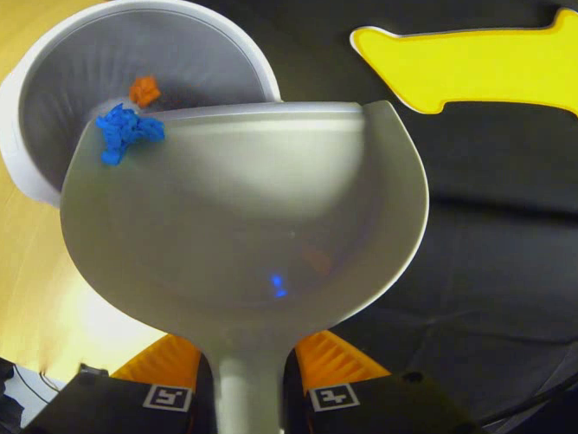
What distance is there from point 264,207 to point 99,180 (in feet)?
0.356

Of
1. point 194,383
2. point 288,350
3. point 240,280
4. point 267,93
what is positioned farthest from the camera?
point 267,93

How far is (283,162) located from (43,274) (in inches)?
15.21

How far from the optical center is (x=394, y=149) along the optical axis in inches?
6.48

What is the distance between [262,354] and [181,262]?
0.263ft

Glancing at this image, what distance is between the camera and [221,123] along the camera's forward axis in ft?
0.533

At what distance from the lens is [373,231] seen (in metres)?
0.165

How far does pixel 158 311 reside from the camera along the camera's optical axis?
122mm

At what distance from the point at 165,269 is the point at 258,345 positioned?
0.076 m

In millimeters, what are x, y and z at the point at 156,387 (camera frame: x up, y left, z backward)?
(-64, 39, -66)

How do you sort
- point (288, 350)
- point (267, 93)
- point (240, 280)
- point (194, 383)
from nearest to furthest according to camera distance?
1. point (194, 383)
2. point (288, 350)
3. point (240, 280)
4. point (267, 93)

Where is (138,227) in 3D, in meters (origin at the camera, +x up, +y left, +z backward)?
(-0.009, 0.092, -0.151)

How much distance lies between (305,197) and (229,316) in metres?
0.092

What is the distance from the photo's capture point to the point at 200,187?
165mm

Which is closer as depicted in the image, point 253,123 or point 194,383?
point 194,383

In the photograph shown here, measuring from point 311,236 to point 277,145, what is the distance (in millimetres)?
68

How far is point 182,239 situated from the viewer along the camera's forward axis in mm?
157

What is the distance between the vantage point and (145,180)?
0.159 m

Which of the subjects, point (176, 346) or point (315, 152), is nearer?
point (176, 346)

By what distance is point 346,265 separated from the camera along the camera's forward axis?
161mm

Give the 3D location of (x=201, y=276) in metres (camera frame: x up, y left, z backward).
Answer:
(-0.040, 0.050, -0.151)

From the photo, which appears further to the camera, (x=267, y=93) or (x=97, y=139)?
(x=267, y=93)

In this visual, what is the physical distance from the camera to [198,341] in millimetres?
107
